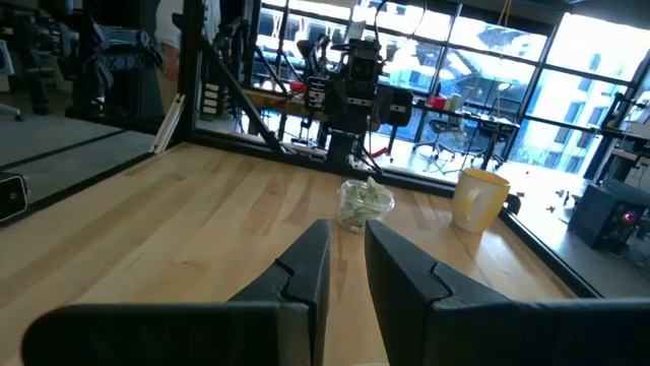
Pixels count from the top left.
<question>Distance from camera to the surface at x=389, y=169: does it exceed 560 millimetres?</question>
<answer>yep</answer>
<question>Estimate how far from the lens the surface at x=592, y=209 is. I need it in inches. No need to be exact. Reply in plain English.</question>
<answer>The range from the camera to the surface at x=592, y=209 is 113 inches.</answer>
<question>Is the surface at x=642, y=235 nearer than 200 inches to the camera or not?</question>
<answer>yep</answer>
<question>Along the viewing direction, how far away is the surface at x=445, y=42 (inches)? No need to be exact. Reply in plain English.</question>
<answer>The surface at x=445, y=42 has a depth from the camera of 164 inches.</answer>
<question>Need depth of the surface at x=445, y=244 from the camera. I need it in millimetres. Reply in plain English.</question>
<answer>Relative to the camera, the surface at x=445, y=244 sits at a depth of 540 millimetres.</answer>
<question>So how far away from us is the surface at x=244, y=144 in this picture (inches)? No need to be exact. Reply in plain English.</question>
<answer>From the lens, the surface at x=244, y=144 is about 30 inches away.</answer>
